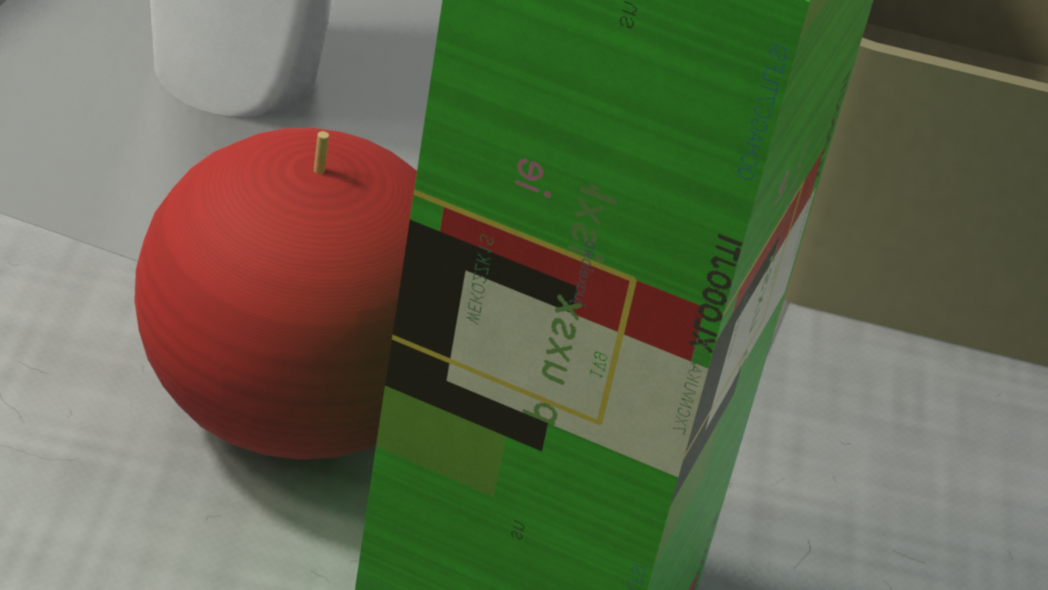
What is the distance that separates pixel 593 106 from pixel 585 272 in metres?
0.035

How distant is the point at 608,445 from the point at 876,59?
7.09 inches

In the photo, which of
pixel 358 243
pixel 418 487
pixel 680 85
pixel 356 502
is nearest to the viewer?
pixel 680 85

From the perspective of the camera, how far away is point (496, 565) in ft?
1.454

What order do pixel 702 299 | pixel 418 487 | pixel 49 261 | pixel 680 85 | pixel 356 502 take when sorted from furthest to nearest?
1. pixel 49 261
2. pixel 356 502
3. pixel 418 487
4. pixel 702 299
5. pixel 680 85

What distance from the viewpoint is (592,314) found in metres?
0.395

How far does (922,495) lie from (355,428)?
0.152m

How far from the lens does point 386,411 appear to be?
431mm

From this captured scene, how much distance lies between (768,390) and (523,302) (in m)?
0.188

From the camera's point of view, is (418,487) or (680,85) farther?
(418,487)

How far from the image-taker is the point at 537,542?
0.434 m

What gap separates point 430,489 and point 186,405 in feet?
0.291

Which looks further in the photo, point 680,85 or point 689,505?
point 689,505

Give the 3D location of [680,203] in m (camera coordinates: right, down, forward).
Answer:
(0.027, -0.016, 0.373)

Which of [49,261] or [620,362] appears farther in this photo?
[49,261]

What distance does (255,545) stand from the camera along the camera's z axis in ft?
1.662

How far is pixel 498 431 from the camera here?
1.383ft

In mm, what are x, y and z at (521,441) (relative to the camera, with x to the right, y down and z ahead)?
(-1, 28, 421)

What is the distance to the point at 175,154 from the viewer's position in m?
0.613

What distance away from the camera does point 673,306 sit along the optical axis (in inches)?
15.22

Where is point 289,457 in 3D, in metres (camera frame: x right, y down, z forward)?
(-0.055, 0.038, 0.509)

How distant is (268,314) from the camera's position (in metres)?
0.480

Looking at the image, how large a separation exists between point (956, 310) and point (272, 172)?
20.4 centimetres
